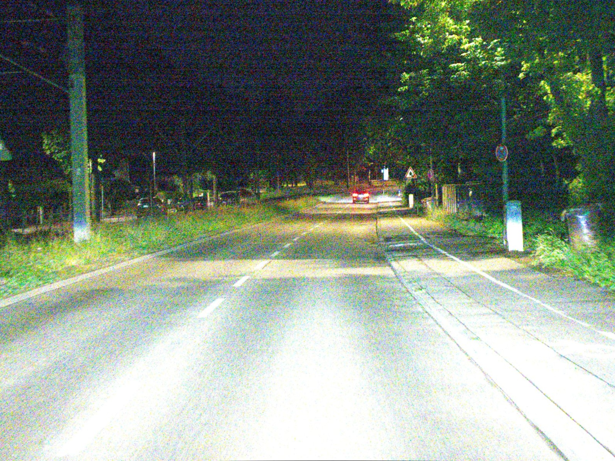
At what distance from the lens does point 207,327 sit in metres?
15.3

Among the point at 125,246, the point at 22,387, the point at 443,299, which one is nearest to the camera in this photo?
the point at 22,387

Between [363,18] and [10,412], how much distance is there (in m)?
36.0

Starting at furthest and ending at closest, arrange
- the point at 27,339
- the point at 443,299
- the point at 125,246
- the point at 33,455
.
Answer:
the point at 125,246, the point at 443,299, the point at 27,339, the point at 33,455

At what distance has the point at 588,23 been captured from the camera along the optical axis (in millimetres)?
23737

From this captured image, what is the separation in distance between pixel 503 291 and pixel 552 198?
13.7 metres

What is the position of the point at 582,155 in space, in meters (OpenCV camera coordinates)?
(6.88, -1.87, 32.84)

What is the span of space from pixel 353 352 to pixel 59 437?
4.95 m

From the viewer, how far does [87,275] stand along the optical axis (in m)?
24.1

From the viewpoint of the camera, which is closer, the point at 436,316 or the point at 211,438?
the point at 211,438

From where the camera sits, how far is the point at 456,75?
33770mm

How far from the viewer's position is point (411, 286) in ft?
72.6

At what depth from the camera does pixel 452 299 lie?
17813 millimetres

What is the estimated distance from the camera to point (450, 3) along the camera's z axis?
27.9m

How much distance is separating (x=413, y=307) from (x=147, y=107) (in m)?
62.1

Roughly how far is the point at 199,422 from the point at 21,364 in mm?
3474

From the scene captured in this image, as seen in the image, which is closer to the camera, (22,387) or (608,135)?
(22,387)

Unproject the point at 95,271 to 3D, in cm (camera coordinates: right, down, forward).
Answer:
(-398, 77, 2479)

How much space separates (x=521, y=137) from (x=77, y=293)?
45.5 feet

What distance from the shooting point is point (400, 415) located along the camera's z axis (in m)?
9.28

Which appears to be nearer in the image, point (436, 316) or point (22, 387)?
point (22, 387)

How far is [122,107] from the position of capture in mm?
78574

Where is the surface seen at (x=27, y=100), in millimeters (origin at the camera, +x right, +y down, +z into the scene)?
(-12059, -5580, 56918)
